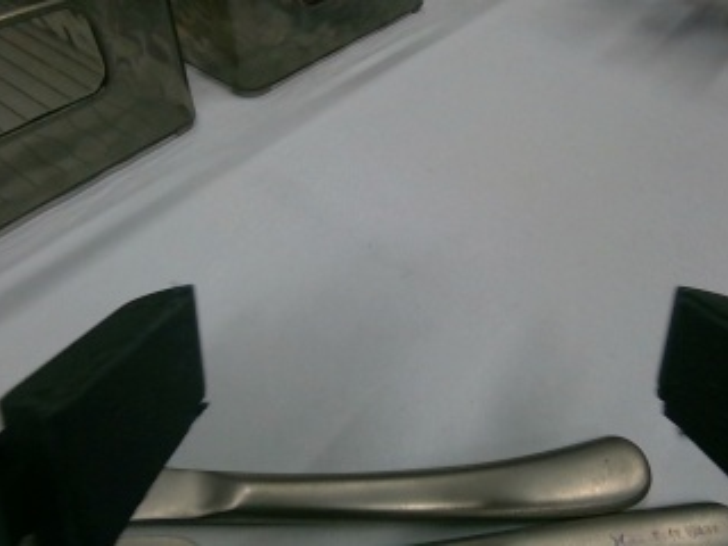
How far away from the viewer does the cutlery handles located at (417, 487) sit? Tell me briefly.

Estimated at 123 millimetres.

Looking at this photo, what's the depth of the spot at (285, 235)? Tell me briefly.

Looks like 182 millimetres.

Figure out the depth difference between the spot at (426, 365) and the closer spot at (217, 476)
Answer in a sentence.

I'd say 29 millimetres.

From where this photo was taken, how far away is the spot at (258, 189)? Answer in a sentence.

I'd estimate 196 millimetres.

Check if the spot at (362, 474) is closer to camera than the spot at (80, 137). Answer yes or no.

Yes.

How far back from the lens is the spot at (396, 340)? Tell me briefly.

About 156 millimetres from the camera.

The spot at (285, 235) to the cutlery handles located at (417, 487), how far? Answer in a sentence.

They're about 99 millimetres apart.

